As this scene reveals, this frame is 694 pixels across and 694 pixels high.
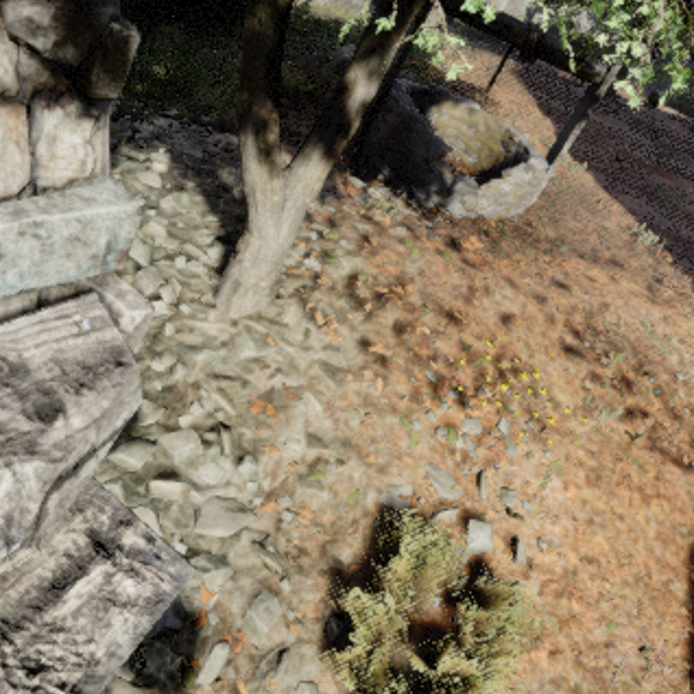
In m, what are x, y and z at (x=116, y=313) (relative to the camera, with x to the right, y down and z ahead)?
(-1.10, -0.19, 3.43)

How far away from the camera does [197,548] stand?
146 inches

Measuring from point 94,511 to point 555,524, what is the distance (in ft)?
11.1

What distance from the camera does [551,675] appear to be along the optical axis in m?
4.00

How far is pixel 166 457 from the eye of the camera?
3.92m

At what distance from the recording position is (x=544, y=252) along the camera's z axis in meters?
6.62

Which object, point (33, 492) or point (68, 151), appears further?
point (68, 151)

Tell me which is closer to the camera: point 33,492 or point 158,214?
point 33,492

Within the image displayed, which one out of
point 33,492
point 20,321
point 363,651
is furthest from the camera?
point 363,651

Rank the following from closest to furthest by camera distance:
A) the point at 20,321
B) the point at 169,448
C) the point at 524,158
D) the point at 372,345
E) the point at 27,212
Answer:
the point at 20,321 → the point at 27,212 → the point at 169,448 → the point at 372,345 → the point at 524,158

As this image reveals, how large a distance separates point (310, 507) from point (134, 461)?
0.97 meters

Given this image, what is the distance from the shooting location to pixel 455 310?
16.6 ft

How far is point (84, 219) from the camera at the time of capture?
10.1 ft

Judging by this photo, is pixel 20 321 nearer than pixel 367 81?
Yes

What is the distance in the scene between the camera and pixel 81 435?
160cm

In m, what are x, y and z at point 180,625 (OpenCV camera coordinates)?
(-0.74, 1.19, 3.46)

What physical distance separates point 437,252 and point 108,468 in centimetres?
300

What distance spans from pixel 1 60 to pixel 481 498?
3518mm

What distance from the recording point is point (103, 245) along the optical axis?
129 inches

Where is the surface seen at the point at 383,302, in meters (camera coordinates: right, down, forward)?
(0.27, -0.36, 5.11)

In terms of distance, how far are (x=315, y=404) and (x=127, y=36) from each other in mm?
2382

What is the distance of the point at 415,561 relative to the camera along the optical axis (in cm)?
392

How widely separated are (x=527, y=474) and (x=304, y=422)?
154cm
